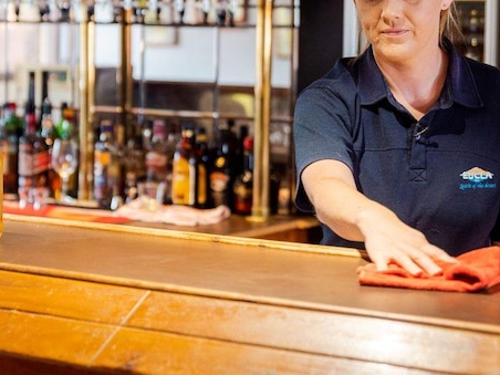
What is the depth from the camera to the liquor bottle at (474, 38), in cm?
392.6
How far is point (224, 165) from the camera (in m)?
4.18
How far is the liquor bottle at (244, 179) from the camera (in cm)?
412.9
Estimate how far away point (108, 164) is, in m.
4.33
